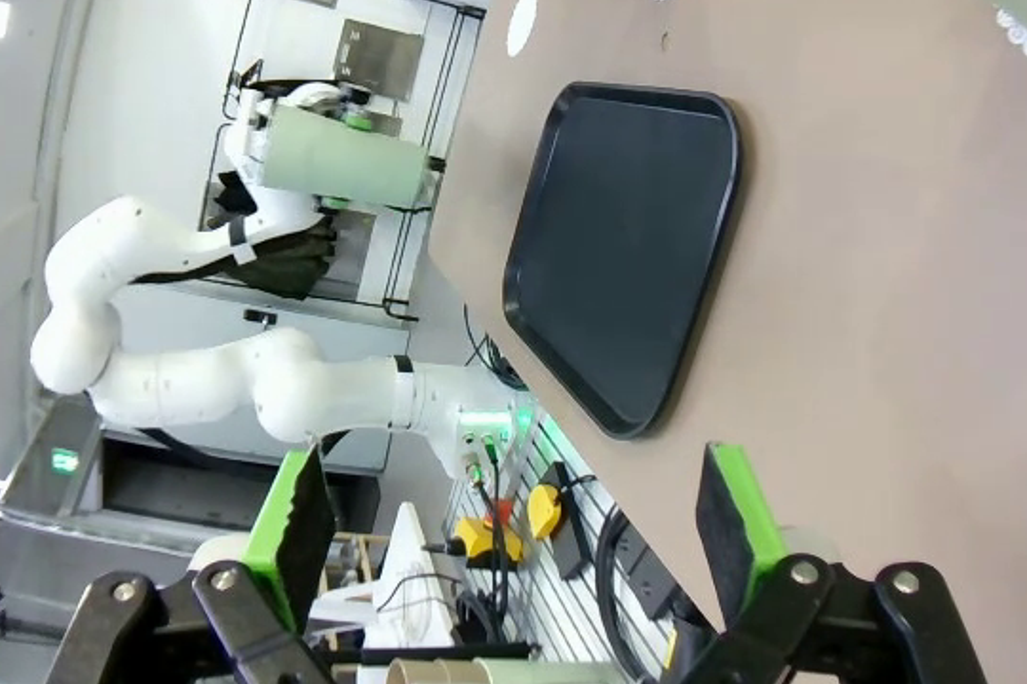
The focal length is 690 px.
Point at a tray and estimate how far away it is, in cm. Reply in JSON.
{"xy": [620, 236], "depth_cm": 57.2}
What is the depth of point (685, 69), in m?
0.522
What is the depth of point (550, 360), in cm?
63.1
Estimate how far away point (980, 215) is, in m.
0.264
